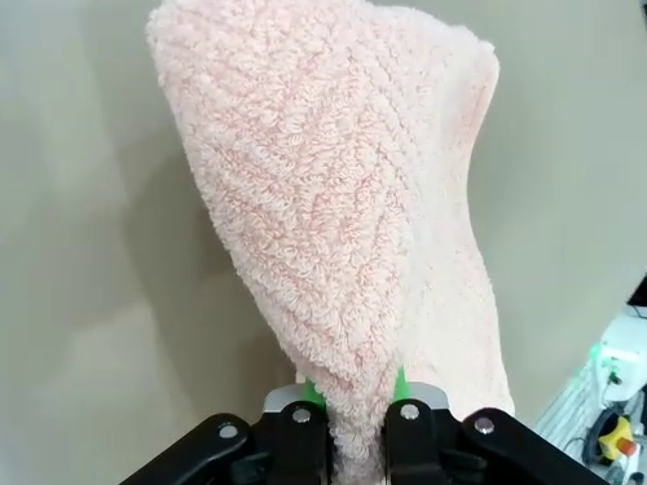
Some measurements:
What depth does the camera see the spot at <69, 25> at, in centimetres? Its depth is about 16.8 centimetres.
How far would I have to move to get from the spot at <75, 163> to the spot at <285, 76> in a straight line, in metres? approx 0.117 metres
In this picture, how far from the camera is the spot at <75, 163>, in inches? Looks like 6.9 inches.
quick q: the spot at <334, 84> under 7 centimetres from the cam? nope
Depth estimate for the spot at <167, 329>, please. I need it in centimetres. That's 20.3 centimetres.
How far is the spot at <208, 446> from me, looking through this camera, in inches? 3.8 inches.
